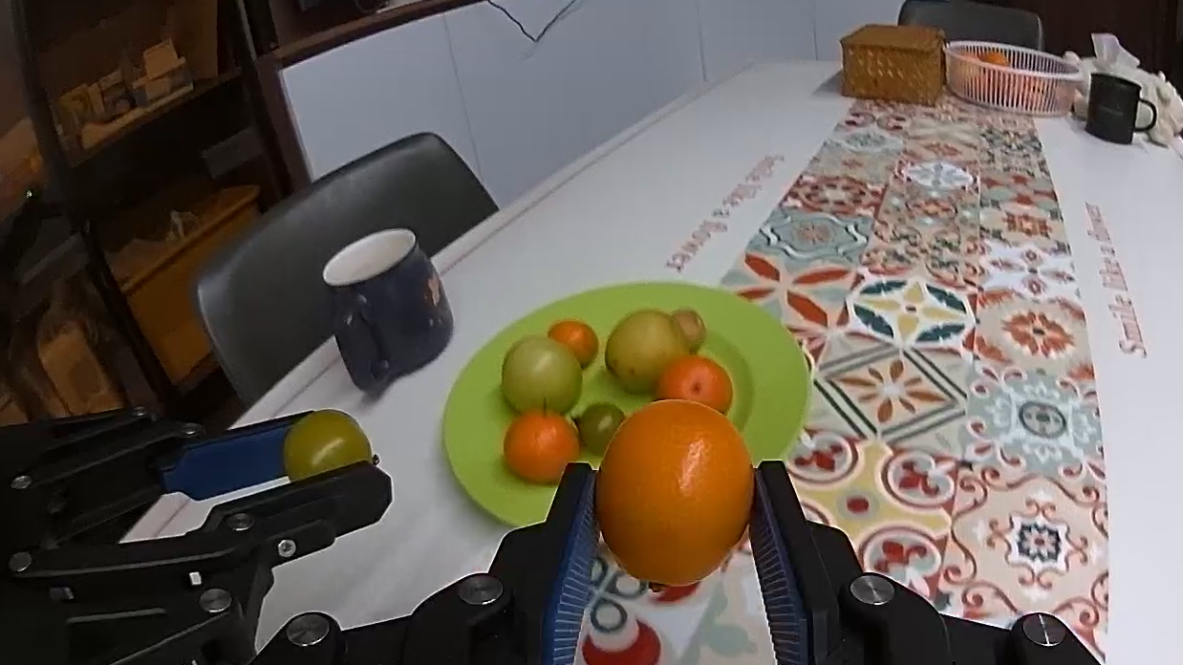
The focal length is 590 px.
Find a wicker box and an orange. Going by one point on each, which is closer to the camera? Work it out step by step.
Wicker box: at (891, 61), depth: about 81.8 cm
Orange: at (673, 480), depth: about 10.2 cm
Compare the depths: 10.2 < 81.8
Answer: orange
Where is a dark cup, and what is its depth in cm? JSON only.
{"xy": [1113, 96], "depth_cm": 64.9}
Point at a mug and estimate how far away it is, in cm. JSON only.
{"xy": [391, 307], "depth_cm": 37.9}
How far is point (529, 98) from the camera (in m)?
1.296
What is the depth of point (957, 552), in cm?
24.6
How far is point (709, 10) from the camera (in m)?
1.911
